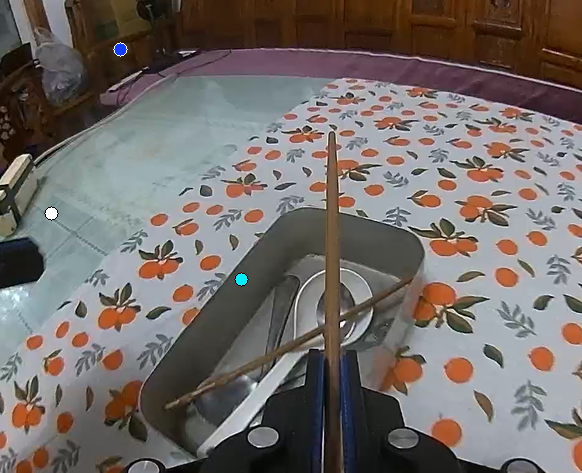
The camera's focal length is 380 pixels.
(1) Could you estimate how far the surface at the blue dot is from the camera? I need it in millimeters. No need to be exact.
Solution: around 1558 mm
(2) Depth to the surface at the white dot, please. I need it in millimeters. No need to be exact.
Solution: around 544 mm
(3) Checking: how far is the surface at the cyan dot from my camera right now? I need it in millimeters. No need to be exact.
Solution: around 285 mm
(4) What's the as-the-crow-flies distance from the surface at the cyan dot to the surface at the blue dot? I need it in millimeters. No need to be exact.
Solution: around 1770 mm
